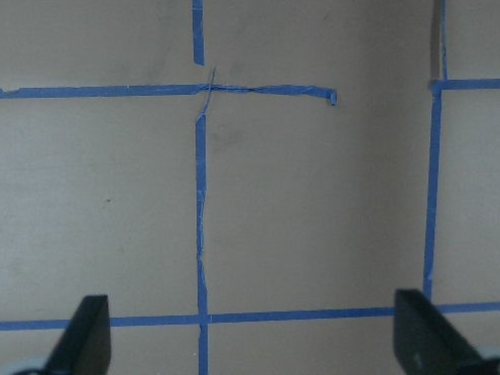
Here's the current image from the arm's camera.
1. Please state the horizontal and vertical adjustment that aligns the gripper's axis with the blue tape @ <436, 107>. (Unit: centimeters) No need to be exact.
Move 21 centimeters right and 5 centimeters up.
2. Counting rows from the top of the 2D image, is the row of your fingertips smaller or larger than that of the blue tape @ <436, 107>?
The row number is larger for the fingertips.
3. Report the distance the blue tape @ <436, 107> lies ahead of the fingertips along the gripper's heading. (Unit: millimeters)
Still 318 millimeters.
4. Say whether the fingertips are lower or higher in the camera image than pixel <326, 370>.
The fingertips are higher in the camera image.
